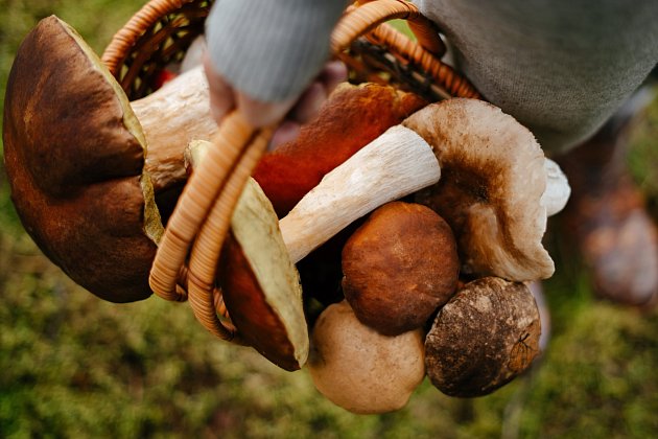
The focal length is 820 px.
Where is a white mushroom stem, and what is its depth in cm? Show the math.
Position in the image: (360, 188)
Edge pixels: (283, 238), (427, 144)
Span in pixels = √((427 − 283)² + (238 − 144)²) = 172 px
Physical span ≈ 10.2 cm
Distance from the camera = focal length × physical span / span in pixels = 820 × 10.2 / 172 = 48.6 cm
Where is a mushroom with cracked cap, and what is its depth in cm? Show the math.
Position in the image: (483, 338)
Edge pixels: (438, 388), (527, 287)
Span in pixels = √((527 − 438)² + (388 − 287)²) = 135 px
Physical span ≈ 7.9 cm
Distance from the camera = focal length × physical span / span in pixels = 820 × 7.9 / 135 = 48.0 cm
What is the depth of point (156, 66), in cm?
58.7
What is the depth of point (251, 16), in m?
0.35
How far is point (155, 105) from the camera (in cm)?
52.1
